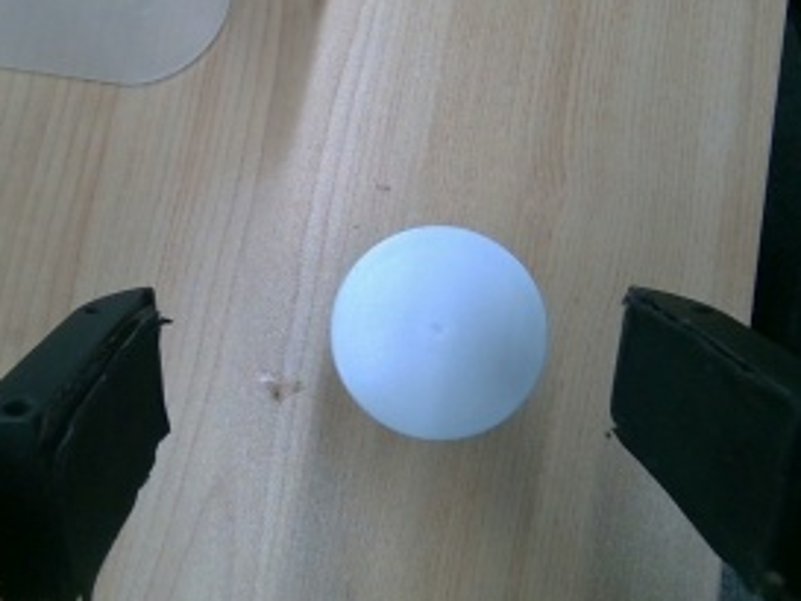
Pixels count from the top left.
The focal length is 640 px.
The white ball: how wide, in inches? Leave out the unit.
1.6
